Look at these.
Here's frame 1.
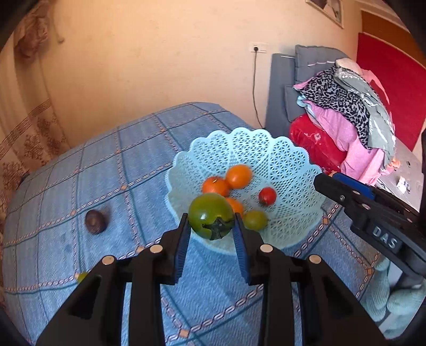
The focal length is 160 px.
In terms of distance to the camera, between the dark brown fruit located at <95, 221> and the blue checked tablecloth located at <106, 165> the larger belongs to the blue checked tablecloth.
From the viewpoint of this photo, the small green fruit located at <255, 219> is 19.2 cm away.
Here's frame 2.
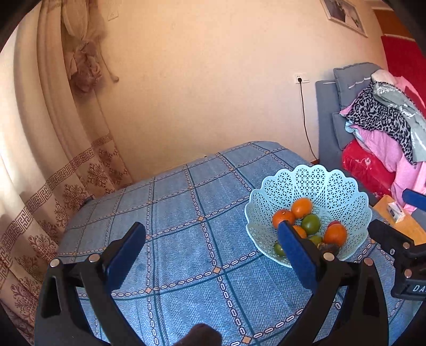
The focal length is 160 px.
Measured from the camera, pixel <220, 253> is 26.3 cm away.
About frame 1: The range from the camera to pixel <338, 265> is 15.3 cm.
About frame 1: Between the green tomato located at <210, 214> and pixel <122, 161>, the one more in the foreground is the green tomato located at <210, 214>.
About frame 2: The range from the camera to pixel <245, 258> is 24.1 cm.
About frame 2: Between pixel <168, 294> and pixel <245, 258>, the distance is 14.2 cm.
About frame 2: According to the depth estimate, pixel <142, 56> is 79.3 cm from the camera.
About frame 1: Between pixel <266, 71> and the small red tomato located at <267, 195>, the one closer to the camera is the small red tomato located at <267, 195>.
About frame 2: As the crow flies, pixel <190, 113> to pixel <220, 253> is 98.3 cm.
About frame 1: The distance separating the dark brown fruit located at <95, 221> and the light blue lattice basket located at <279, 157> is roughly 32.3 cm.
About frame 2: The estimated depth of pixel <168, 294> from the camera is 21.0 cm.
